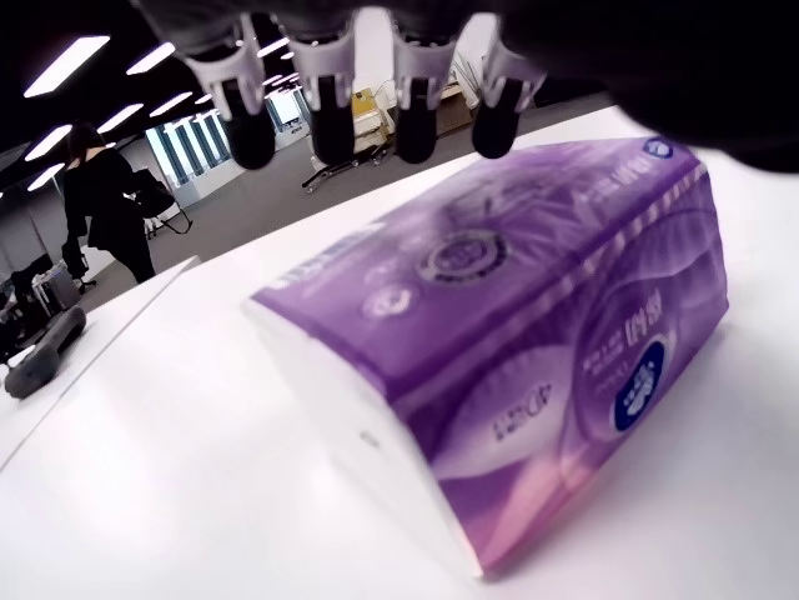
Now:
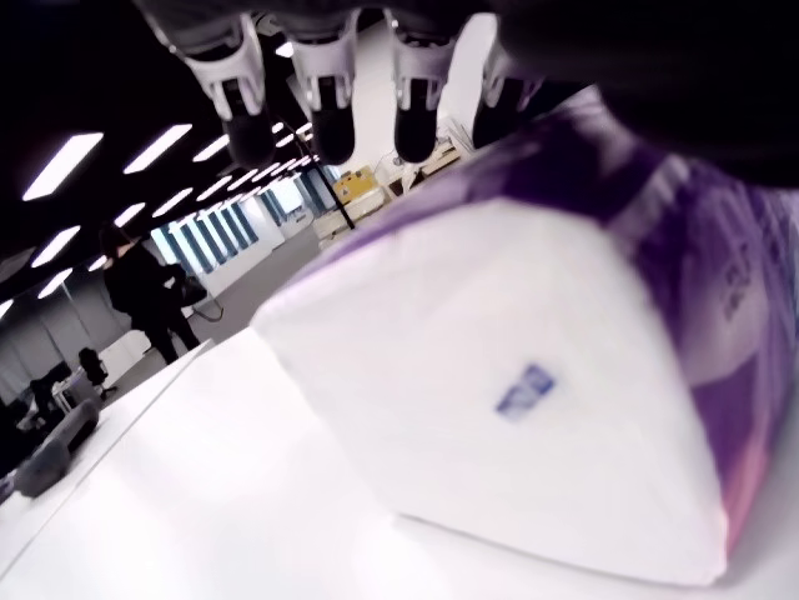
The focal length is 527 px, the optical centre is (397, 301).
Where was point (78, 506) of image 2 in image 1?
[68, 411]
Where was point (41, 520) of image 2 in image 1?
[32, 422]
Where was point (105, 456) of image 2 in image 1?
[92, 364]
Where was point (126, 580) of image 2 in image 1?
[117, 479]
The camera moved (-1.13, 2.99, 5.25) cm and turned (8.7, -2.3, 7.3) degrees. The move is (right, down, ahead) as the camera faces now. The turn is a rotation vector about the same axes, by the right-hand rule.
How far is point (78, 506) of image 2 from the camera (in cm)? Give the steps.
Same point in image 1: (68, 411)
Lens distortion: too large to triangulate
Estimated depth ≈ 30.1 cm
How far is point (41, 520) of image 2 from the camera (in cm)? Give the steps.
Same point in image 1: (32, 422)
Lens distortion: too large to triangulate
Estimated depth ≈ 31.8 cm
